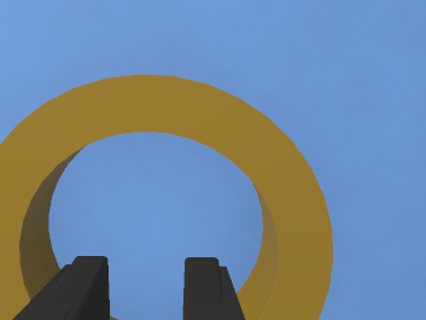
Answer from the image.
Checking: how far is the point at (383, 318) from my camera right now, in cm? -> roughly 15 cm
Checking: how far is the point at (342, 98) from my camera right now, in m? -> roughly 0.13 m
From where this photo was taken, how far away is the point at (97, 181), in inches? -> roughly 5 in
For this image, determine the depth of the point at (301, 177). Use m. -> roughly 0.11 m
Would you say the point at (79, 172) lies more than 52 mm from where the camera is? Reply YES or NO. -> YES
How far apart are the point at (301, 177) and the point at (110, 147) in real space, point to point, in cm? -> roughly 6 cm
